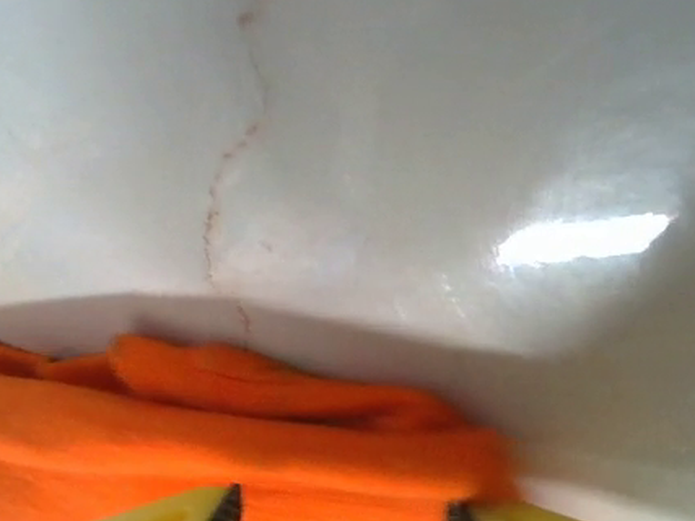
Of the spot at pixel (25, 160) and the spot at pixel (550, 240), which is a longer way from the camera?
(a) the spot at pixel (550, 240)
(b) the spot at pixel (25, 160)
b
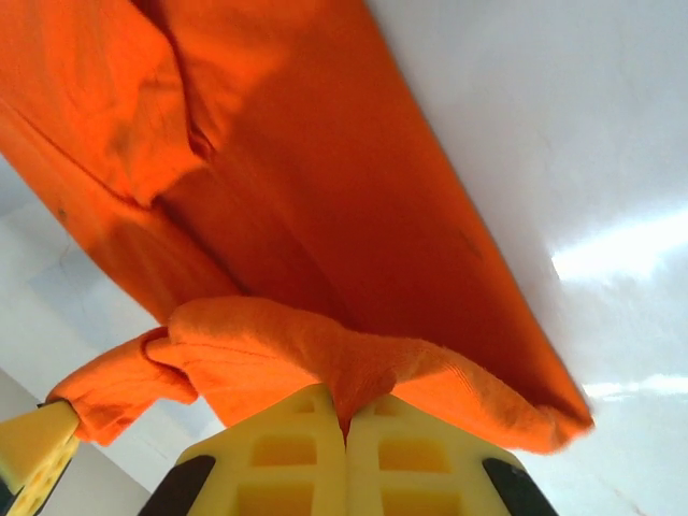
Of the spot at pixel (161, 371) and the spot at pixel (546, 147), which is a longer way from the camera?
(a) the spot at pixel (161, 371)
(b) the spot at pixel (546, 147)
a
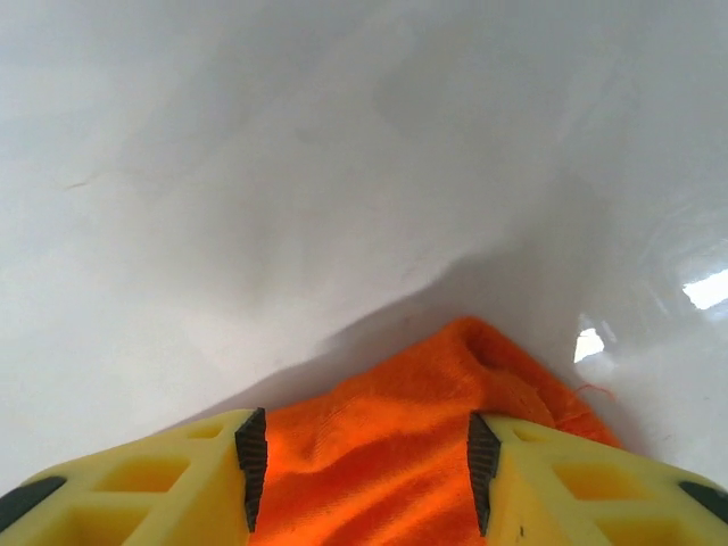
Of the spot at pixel (154, 298) and the spot at pixel (485, 181), which is a longer way from the camera?
(a) the spot at pixel (154, 298)
(b) the spot at pixel (485, 181)
a
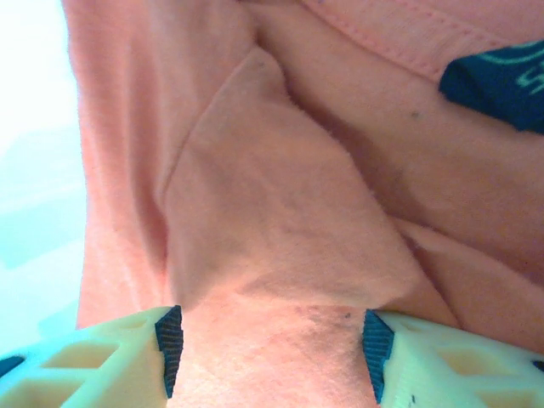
Of the spot at pixel (82, 372) and the spot at pixel (315, 369), which is a longer way from the camera?
(a) the spot at pixel (82, 372)
(b) the spot at pixel (315, 369)
b
